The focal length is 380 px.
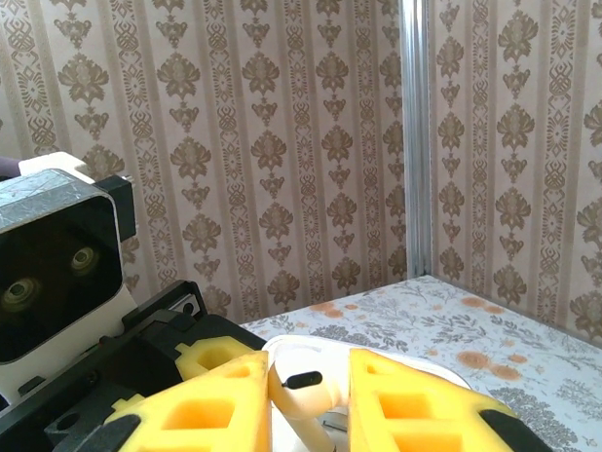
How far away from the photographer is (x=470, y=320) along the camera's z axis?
0.599 m

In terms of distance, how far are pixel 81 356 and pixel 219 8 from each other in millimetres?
644

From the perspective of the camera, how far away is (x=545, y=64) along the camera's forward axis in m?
0.551

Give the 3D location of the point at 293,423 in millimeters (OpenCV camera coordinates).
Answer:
(-2, 48, 91)

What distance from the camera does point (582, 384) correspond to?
433mm

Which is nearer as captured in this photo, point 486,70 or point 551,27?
point 551,27

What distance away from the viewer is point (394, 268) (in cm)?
86.1

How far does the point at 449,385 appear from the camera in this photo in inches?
2.83

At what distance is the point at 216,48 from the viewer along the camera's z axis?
2.113 ft

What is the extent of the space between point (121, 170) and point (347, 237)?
0.447 metres

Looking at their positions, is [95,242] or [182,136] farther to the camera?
[182,136]

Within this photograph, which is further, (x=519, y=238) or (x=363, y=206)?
(x=363, y=206)

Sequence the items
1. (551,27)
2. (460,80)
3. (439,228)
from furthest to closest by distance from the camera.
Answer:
1. (439,228)
2. (460,80)
3. (551,27)

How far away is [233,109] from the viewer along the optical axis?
2.205 feet

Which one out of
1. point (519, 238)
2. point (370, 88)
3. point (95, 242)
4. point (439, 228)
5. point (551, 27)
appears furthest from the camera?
point (439, 228)

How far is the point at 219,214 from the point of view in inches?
27.39

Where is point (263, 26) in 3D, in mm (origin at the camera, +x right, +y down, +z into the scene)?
(-66, -351, 667)

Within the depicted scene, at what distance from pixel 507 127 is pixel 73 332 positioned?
2.214ft

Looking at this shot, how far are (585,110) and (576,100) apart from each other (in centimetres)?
2.0

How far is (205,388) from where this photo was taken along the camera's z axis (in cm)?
7.3

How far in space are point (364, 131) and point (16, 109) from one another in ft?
1.945

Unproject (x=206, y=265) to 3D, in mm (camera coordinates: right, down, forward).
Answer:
(-173, 73, 702)

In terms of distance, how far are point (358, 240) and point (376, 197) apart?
0.324 ft
